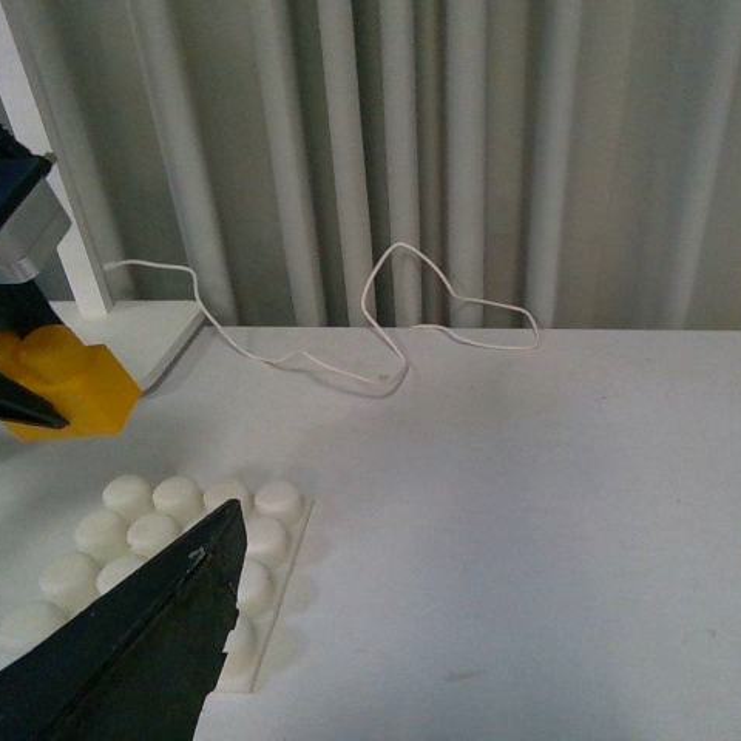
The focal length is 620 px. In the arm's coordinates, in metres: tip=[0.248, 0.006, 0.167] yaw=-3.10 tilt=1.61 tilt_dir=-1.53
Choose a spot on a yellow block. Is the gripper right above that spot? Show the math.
Yellow block: pixel (82, 378)
Spot straight below the gripper: below the image
Error right in the image ~ -0.165 m
Error up in the image ~ 0.160 m
Image right, in the arm's axes = (cos(yaw), sin(yaw)) = (cos(-3.10), sin(-3.10)) = (-0.999, -0.042)
Image up, in the arm's axes = (-sin(yaw), cos(yaw)) = (0.042, -0.999)
Move = error right * image right + error up * image up = -0.165 * (-0.999, -0.042) + 0.160 * (0.042, -0.999) = (0.172, -0.153) m
Target = tip + move = (0.248, 0.006) + (0.172, -0.153) = (0.420, -0.147) m
Length of the move = sqrt(0.172**2 + (-0.153)**2) = 0.230 m
Lined up (within 0.02 m)? 0.230 >= 0.02, so no
